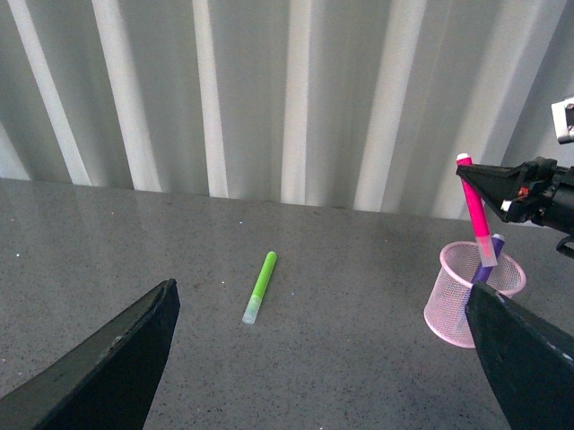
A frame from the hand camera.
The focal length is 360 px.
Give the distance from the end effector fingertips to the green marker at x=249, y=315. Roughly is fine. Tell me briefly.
14 inches.

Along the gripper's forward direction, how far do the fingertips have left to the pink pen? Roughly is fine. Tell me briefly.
Around 10 inches to go.

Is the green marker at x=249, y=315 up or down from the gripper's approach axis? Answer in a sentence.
Move the gripper down.

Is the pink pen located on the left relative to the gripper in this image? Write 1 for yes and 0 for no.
0

